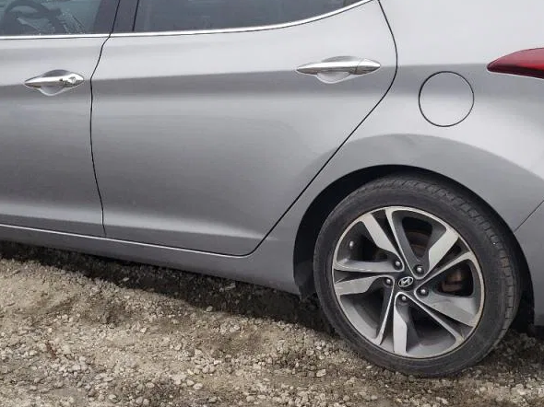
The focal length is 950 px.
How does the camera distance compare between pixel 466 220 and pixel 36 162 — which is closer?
pixel 466 220

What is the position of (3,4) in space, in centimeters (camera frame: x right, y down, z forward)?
(-117, -87, 409)

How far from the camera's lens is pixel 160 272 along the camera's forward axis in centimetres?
442

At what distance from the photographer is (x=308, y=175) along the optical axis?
3.32m

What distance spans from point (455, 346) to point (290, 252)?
67 cm

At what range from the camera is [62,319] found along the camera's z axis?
393 centimetres

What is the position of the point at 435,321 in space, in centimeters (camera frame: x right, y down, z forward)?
(56, 41, 331)

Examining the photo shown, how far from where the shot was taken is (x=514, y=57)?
299 cm

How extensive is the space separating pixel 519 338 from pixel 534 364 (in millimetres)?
187

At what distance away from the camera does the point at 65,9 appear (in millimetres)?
3925

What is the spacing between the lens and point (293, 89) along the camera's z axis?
3314 millimetres

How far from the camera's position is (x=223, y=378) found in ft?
11.3

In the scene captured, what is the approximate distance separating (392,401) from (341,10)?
1353 mm

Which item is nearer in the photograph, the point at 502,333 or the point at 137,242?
the point at 502,333

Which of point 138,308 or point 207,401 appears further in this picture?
point 138,308

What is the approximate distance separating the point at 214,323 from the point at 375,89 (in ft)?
4.12

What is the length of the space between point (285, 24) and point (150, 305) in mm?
1386

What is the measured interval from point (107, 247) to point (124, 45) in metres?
0.83

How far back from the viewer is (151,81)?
3.60 m

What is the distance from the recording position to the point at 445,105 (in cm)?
308

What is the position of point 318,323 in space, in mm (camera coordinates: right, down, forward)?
(186, 481, 3856)
